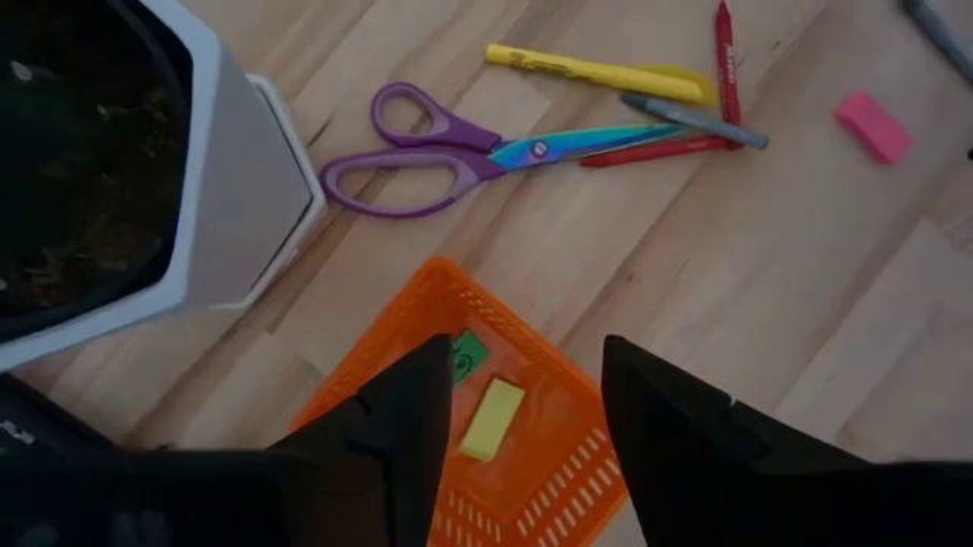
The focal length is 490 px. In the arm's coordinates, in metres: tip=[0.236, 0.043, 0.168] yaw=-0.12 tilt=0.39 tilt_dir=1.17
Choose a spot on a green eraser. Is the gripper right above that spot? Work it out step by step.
Green eraser: pixel (465, 357)
Where the gripper would land: (474, 318)
Gap right in the image: about -0.005 m
Gap up in the image: about -0.023 m
Image right, in the arm's axes = (cos(yaw), sin(yaw)) = (cos(-0.12), sin(-0.12)) = (0.993, -0.120)
Image up, in the arm's axes = (-sin(yaw), cos(yaw)) = (0.120, 0.993)
Move = gap right * image right + gap up * image up = -0.005 * (0.993, -0.120) + (-0.023) * (0.120, 0.993) = (-0.008, -0.022) m
New position = tip + move = (0.236, 0.043) + (-0.008, -0.022) = (0.228, 0.021) m
Length of the move = sqrt((-0.008)^2 + (-0.022)^2) = 0.023 m
Lined up (within 0.02 m)? 0.023 >= 0.02, so no
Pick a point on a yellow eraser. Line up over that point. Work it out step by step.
Yellow eraser: pixel (493, 418)
Where the gripper would land: (474, 318)
Gap right in the image: about 0.010 m
Gap up in the image: about -0.058 m
Image right, in the arm's axes = (cos(yaw), sin(yaw)) = (cos(-0.12), sin(-0.12)) = (0.993, -0.120)
Image up, in the arm's axes = (-sin(yaw), cos(yaw)) = (0.120, 0.993)
Move = gap right * image right + gap up * image up = 0.010 * (0.993, -0.120) + (-0.058) * (0.120, 0.993) = (0.003, -0.059) m
New position = tip + move = (0.236, 0.043) + (0.003, -0.059) = (0.239, -0.016) m
Length of the move = sqrt(0.003^2 + (-0.059)^2) = 0.059 m
Lined up before the move (within 0.02 m)? 0.059 >= 0.02, so no
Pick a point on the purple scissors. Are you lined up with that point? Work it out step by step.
Purple scissors: pixel (441, 145)
Where the gripper would land: (474, 318)
Gap right in the image: about -0.019 m
Gap up in the image: about 0.097 m
Image right, in the arm's axes = (cos(yaw), sin(yaw)) = (cos(-0.12), sin(-0.12)) = (0.993, -0.120)
Image up, in the arm's axes = (-sin(yaw), cos(yaw)) = (0.120, 0.993)
Move = gap right * image right + gap up * image up = -0.019 * (0.993, -0.120) + 0.097 * (0.120, 0.993) = (-0.007, 0.099) m
New position = tip + move = (0.236, 0.043) + (-0.007, 0.099) = (0.229, 0.142) m
Length of the move = sqrt((-0.007)^2 + 0.099^2) = 0.099 m
Lined up (within 0.02 m)? 0.099 >= 0.02, so no
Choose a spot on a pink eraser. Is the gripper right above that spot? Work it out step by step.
Pink eraser: pixel (873, 125)
Where the gripper would land: (474, 318)
Gap right in the image: about 0.250 m
Gap up in the image: about 0.118 m
Image right, in the arm's axes = (cos(yaw), sin(yaw)) = (cos(-0.12), sin(-0.12)) = (0.993, -0.120)
Image up, in the arm's axes = (-sin(yaw), cos(yaw)) = (0.120, 0.993)
Move = gap right * image right + gap up * image up = 0.250 * (0.993, -0.120) + 0.118 * (0.120, 0.993) = (0.262, 0.087) m
New position = tip + move = (0.236, 0.043) + (0.262, 0.087) = (0.498, 0.130) m
Length of the move = sqrt(0.262^2 + 0.087^2) = 0.276 m
Lined up (within 0.02 m)? 0.276 >= 0.02, so no
